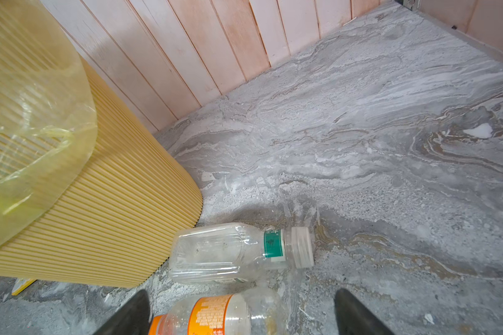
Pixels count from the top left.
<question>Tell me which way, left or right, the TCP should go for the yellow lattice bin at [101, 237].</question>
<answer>Left</answer>
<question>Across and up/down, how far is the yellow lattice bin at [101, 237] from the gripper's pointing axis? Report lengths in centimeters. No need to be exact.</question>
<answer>17 cm left, 8 cm down</answer>
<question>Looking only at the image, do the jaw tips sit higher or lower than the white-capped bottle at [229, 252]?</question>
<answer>Lower</answer>
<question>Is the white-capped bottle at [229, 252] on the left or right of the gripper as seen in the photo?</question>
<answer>Left</answer>
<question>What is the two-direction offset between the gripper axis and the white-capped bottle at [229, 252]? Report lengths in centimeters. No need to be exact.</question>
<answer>2 cm left, 8 cm down</answer>
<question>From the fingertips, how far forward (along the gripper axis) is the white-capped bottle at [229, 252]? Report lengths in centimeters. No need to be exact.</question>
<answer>11 cm</answer>
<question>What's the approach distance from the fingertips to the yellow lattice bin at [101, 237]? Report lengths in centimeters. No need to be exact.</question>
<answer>13 cm</answer>
